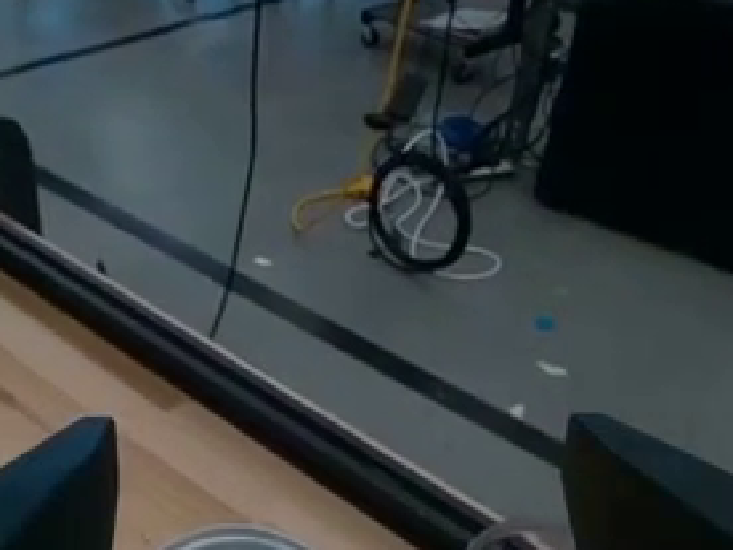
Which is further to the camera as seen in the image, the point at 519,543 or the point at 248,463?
the point at 248,463

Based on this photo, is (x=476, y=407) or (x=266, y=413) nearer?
(x=266, y=413)

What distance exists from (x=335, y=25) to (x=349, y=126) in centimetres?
109.1

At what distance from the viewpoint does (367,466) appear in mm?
392

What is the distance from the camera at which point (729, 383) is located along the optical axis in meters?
1.983

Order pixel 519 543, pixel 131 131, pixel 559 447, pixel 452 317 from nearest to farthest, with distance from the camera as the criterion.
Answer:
1. pixel 519 543
2. pixel 559 447
3. pixel 452 317
4. pixel 131 131

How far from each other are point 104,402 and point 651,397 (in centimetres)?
166.7

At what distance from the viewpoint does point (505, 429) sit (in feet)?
5.776

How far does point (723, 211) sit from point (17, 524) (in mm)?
2439

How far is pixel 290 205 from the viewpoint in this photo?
245.3cm

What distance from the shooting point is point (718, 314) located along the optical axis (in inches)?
87.41

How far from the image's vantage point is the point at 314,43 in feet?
11.978

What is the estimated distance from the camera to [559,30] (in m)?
2.760

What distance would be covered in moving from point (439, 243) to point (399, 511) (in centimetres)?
189.0

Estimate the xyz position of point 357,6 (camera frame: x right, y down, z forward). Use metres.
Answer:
(-0.059, -1.256, 4.136)

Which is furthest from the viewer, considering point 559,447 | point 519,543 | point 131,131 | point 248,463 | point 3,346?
point 131,131

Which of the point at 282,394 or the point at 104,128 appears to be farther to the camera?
the point at 104,128

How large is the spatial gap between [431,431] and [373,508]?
1.360 meters

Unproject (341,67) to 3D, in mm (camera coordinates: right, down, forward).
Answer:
(-111, -807, 3432)

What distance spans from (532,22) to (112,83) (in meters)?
1.468

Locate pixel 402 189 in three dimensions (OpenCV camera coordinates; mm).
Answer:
(84, -220, 2306)

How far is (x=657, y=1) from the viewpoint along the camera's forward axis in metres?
2.313

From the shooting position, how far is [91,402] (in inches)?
16.45
